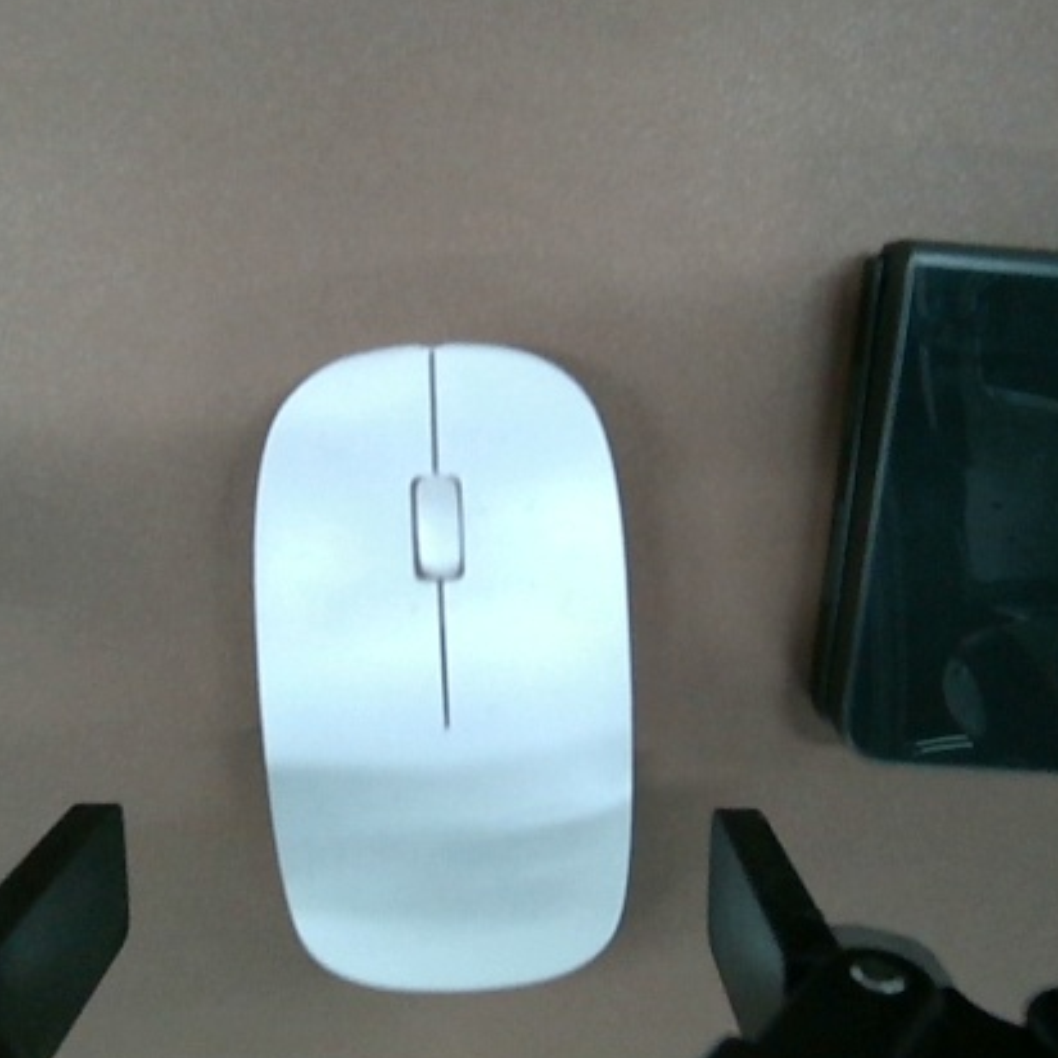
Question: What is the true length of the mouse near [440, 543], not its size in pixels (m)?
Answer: 0.102 m.

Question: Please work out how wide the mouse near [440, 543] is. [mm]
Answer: 55 mm.

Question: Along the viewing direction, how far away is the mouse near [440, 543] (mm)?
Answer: 144 mm.

